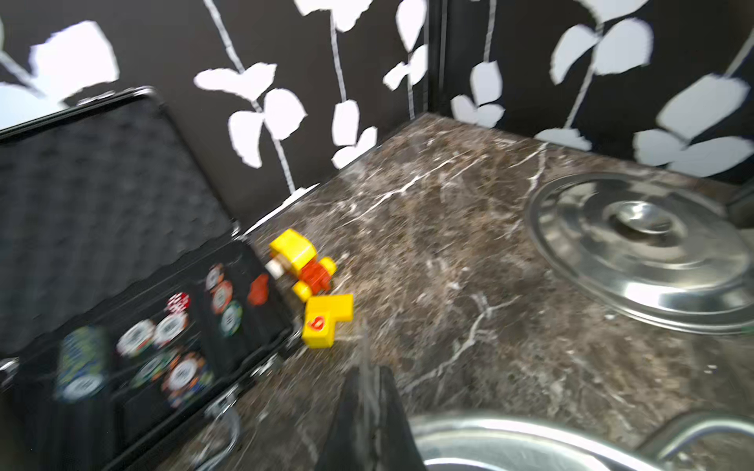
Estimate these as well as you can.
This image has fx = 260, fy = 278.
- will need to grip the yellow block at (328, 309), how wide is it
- That'd be about 5.7 cm.
